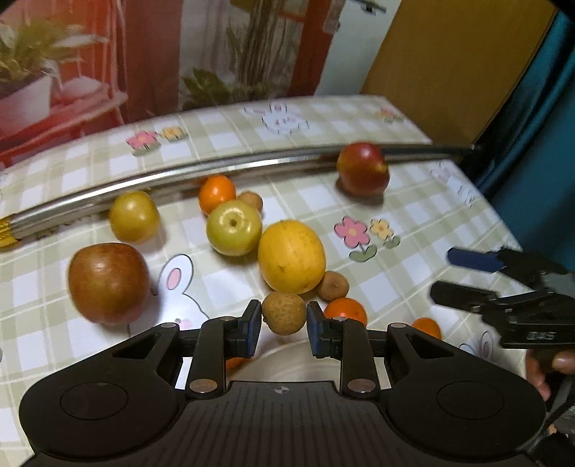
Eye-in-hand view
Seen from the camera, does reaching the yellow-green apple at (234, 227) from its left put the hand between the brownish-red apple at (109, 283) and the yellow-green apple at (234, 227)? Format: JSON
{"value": "yes"}
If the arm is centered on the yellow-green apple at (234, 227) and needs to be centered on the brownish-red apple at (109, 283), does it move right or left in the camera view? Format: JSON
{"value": "left"}
